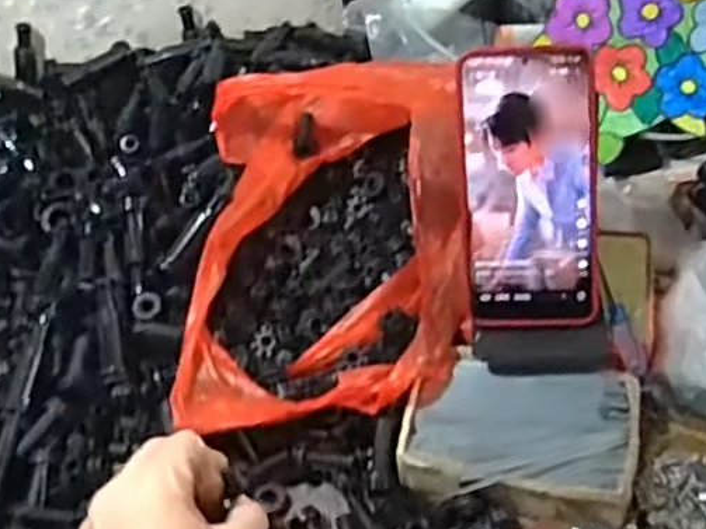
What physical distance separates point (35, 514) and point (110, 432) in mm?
62

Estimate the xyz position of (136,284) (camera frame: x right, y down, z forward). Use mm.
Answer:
(-148, 12, 615)

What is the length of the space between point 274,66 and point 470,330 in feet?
1.030

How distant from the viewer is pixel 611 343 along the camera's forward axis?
20.52 inches

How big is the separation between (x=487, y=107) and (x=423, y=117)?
0.270 feet

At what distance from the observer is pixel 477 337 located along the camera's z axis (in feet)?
1.781

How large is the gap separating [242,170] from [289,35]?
201 millimetres

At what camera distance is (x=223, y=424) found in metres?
0.510

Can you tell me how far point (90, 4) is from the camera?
2.458 feet

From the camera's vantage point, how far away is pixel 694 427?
20.94 inches

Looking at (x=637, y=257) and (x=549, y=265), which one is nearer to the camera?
(x=549, y=265)

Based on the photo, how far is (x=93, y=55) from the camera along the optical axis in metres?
0.779

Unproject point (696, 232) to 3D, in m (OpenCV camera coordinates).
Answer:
(0.248, -0.024, 0.627)

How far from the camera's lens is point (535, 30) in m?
0.694

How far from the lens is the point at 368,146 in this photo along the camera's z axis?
25.95 inches

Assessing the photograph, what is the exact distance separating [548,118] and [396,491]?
0.227 metres

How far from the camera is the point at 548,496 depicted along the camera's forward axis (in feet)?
1.595

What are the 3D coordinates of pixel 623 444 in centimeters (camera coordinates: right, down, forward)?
(15.1, 9.8, 49.9)

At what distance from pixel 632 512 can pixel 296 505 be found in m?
0.188
